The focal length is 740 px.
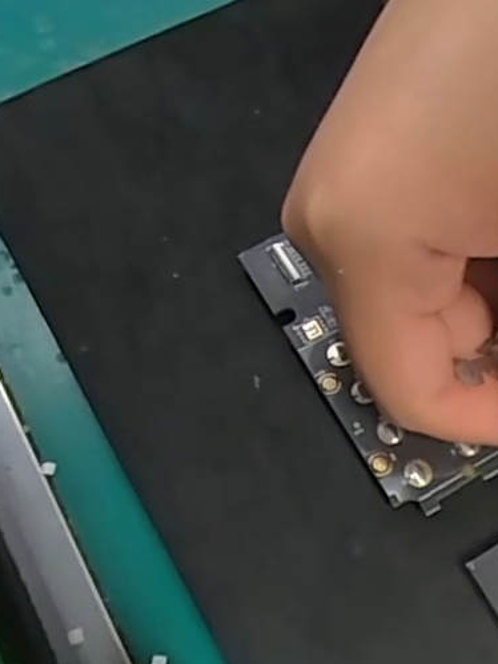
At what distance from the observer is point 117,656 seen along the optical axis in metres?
0.178

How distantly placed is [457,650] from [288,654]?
0.034m

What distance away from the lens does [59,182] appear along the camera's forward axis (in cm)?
21.7

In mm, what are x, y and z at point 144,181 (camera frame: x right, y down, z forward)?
(-28, -42, 212)

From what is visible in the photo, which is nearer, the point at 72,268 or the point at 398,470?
the point at 398,470

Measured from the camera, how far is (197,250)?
20.1 centimetres

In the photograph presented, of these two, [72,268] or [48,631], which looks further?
[72,268]

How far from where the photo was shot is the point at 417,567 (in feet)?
0.508

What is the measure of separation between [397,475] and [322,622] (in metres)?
0.034

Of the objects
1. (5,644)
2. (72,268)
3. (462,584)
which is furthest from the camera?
(72,268)

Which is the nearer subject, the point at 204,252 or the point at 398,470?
the point at 398,470

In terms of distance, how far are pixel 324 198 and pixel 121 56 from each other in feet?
0.449

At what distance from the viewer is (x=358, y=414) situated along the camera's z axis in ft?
0.547

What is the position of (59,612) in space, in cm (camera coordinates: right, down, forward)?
(-4.4, 6.7, 18.6)

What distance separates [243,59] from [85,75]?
0.160 feet

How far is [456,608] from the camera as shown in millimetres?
150

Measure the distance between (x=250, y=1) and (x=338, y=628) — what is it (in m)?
0.193

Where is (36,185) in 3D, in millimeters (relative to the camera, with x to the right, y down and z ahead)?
(-58, -41, 218)

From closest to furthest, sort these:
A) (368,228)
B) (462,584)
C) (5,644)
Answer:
(368,228) → (462,584) → (5,644)

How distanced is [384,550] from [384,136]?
8.7 cm

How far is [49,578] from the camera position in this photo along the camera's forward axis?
7.47 inches

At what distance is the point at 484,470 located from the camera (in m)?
0.158

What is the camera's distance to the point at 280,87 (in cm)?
22.3
